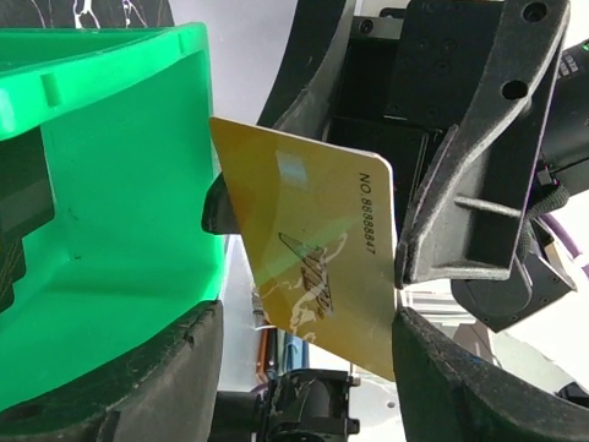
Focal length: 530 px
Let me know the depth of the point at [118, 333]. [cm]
20.9 centimeters
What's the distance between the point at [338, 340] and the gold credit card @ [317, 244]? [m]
0.034 meters
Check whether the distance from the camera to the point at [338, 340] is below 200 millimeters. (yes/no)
Yes
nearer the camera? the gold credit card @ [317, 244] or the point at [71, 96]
The point at [71, 96]
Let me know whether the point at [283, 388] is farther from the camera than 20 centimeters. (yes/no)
Yes
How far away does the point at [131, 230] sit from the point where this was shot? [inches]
9.9 inches
